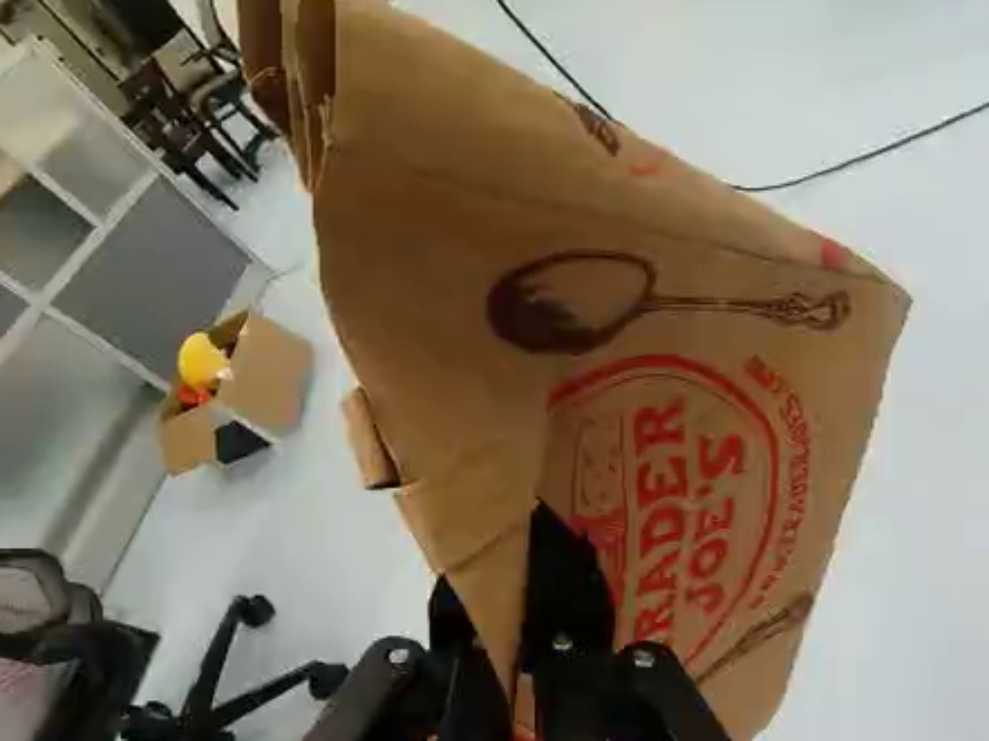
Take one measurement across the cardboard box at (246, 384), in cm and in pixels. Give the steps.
Physical size ≈ 58.3 cm
Opposite edges: (191, 468), (283, 330)
Apparent size = √((283 − 191)² + (468 − 330)²) = 166 px
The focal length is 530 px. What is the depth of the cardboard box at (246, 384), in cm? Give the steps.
Distance = focal length × physical size / apparent size = 530 × 58.3 / 166 = 186.1 cm
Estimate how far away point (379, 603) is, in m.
1.293
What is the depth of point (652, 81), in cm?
222.4
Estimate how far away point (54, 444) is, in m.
1.786
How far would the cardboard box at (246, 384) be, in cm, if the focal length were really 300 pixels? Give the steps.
Distance = focal length × physical size / apparent size = 300 × 58.3 / 166 = 105.4 cm
